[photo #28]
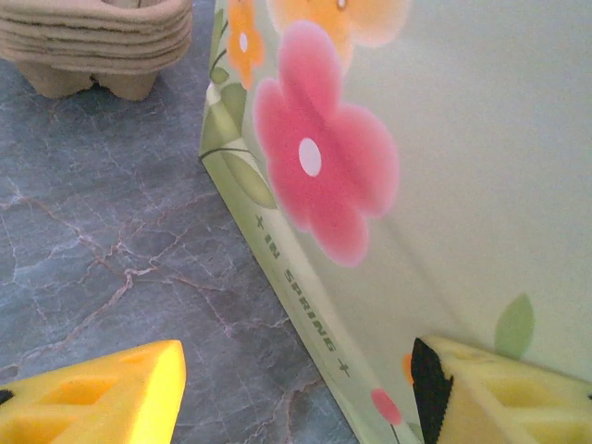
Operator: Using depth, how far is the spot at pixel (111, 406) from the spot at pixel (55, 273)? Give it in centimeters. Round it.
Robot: 13
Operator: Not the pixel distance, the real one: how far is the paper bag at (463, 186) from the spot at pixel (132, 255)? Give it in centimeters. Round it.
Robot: 15
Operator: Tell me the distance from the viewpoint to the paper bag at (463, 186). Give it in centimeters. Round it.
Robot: 8
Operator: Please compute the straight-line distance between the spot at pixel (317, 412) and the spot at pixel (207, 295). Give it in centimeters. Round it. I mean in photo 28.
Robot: 8
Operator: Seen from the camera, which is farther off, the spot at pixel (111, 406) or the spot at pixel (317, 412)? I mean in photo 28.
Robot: spot at pixel (317, 412)
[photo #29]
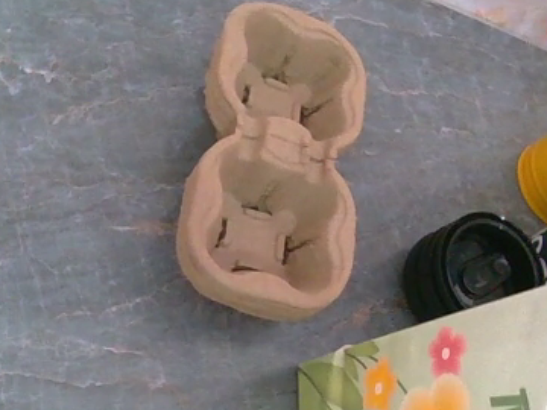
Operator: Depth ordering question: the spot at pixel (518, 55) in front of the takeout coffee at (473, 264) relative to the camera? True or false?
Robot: false
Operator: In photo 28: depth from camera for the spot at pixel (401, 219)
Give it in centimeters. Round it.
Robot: 10
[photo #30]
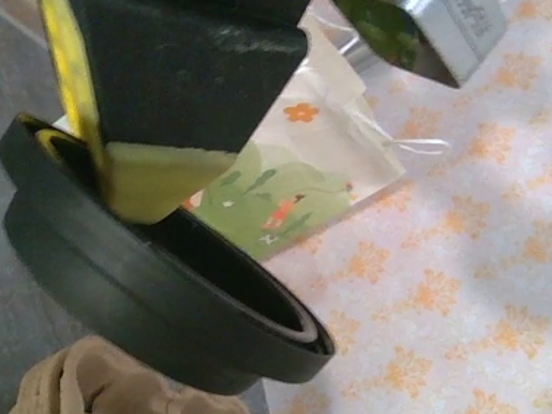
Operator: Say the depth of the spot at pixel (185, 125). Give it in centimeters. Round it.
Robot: 14
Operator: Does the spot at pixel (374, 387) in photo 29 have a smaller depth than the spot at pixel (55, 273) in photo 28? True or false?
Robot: false
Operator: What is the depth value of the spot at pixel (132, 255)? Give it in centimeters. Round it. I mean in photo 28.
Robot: 18
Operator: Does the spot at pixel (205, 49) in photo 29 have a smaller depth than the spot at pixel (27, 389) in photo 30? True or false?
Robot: false
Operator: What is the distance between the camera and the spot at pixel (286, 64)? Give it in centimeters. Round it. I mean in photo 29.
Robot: 44
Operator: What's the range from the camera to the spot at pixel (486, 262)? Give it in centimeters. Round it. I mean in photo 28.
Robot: 8
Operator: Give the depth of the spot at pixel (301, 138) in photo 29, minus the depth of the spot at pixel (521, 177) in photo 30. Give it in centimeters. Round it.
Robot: -27
